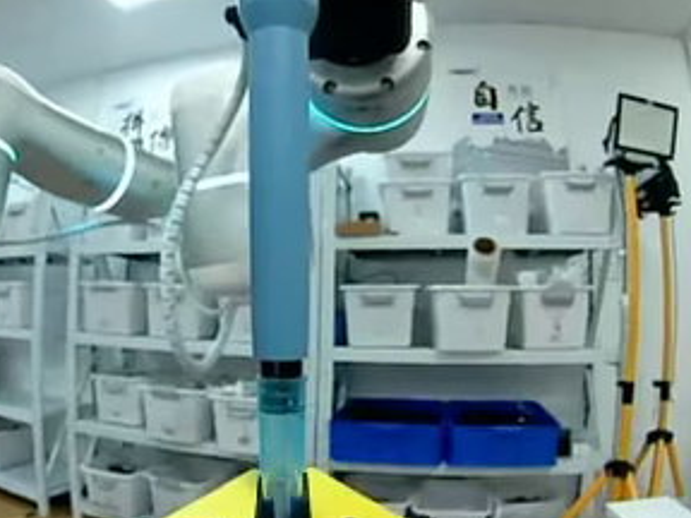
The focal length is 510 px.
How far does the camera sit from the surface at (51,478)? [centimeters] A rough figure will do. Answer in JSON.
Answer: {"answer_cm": 214}
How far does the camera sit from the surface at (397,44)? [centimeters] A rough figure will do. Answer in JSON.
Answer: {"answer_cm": 25}
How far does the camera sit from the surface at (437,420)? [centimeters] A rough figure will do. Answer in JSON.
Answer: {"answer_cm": 205}
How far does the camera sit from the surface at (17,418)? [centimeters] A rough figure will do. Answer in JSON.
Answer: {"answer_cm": 212}
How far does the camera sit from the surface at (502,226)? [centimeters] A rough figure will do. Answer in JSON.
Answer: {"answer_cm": 186}
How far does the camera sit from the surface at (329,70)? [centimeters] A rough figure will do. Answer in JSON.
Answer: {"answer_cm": 28}
